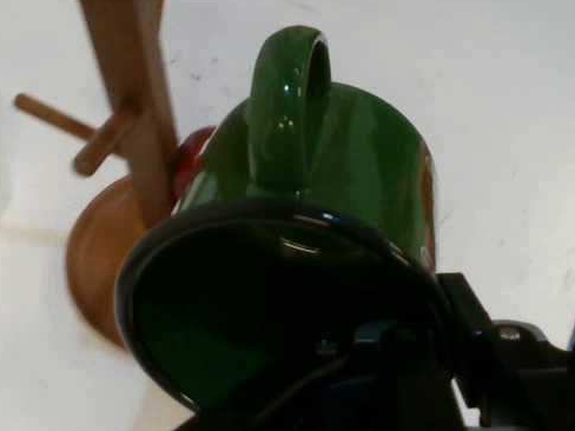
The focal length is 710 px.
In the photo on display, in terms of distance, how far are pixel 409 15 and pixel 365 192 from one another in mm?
512

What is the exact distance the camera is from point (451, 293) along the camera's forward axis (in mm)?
164

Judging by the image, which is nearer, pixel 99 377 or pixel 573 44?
pixel 99 377

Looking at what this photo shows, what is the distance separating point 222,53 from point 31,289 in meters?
0.249

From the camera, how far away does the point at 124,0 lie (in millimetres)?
261

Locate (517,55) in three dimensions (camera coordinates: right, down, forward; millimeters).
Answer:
(199, -138, 611)

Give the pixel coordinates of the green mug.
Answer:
[315,161]

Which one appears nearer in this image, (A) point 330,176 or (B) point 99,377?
(A) point 330,176

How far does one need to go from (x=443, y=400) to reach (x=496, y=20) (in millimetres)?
583

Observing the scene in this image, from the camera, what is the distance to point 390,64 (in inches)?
23.79

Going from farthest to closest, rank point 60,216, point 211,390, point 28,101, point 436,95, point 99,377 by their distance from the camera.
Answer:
point 436,95 → point 60,216 → point 99,377 → point 28,101 → point 211,390

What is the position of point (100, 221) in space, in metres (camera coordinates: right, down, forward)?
(-0.129, 0.004, 0.498)

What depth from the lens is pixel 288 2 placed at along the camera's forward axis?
2.093 feet

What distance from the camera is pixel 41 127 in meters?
0.564

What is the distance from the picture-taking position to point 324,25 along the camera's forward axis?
0.624m

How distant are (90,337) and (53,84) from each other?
223mm

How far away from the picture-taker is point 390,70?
601 mm

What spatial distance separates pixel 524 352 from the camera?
13.1 cm
